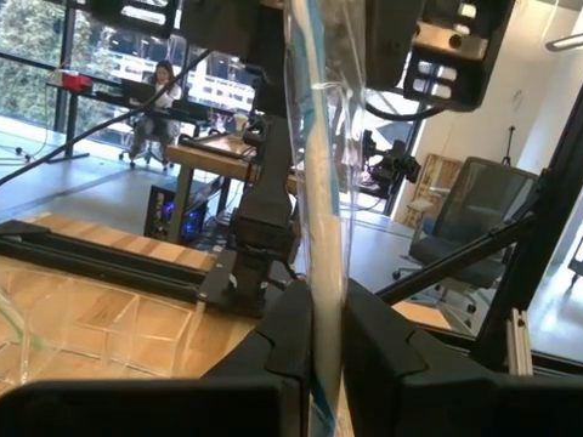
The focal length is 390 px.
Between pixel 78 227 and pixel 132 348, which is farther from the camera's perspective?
pixel 78 227

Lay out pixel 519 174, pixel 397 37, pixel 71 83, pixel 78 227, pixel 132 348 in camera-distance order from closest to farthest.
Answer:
pixel 397 37 < pixel 132 348 < pixel 78 227 < pixel 519 174 < pixel 71 83

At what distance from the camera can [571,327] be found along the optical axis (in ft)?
9.908

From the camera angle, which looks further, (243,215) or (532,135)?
(532,135)

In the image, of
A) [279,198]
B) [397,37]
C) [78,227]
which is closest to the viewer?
[397,37]

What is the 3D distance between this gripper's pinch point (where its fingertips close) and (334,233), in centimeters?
2.2

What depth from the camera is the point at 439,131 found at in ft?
12.854

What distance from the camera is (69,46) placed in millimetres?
4056

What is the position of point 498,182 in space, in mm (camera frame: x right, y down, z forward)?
(1327, -230, 2518)

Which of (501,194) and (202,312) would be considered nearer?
(202,312)

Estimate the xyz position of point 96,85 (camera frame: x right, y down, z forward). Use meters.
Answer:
(-1.926, -1.314, 3.861)

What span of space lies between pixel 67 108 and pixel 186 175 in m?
3.121

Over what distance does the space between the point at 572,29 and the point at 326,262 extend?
183.98 inches

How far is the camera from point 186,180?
1.859m

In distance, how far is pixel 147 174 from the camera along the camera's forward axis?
4.251 meters

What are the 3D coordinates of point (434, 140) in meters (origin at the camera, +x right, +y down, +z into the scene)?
(1.427, -0.783, 3.940)

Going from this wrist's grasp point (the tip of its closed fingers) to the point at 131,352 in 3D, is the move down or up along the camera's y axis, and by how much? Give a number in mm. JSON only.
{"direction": "down", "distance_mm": 126}

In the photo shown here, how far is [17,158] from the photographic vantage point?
354.4cm

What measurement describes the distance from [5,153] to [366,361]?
4.451 metres

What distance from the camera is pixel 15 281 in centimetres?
49.4

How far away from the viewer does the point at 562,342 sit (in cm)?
272.0

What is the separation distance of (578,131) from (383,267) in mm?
2760

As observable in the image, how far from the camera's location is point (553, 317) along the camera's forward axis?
3.118m

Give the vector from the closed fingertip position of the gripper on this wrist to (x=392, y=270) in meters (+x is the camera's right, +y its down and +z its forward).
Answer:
(0.813, 0.399, 3.083)

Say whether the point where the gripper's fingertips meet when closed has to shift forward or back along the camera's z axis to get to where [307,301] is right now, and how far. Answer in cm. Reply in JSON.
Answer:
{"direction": "back", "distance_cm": 2.1}

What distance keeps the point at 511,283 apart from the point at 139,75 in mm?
4268

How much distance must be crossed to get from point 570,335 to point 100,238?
10.949ft
